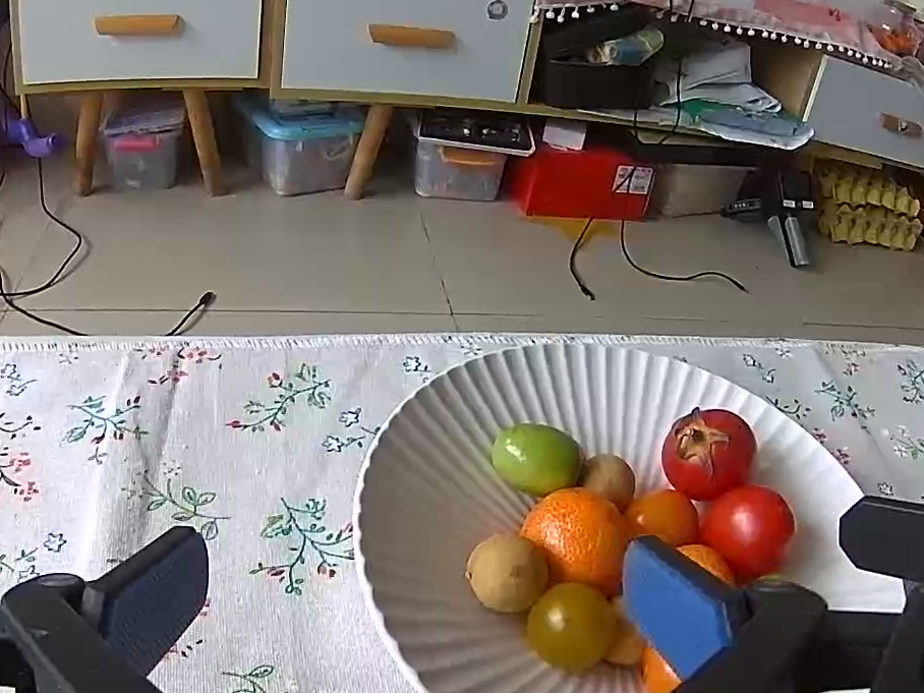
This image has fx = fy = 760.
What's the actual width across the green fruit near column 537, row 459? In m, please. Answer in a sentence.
I'd estimate 0.033 m.
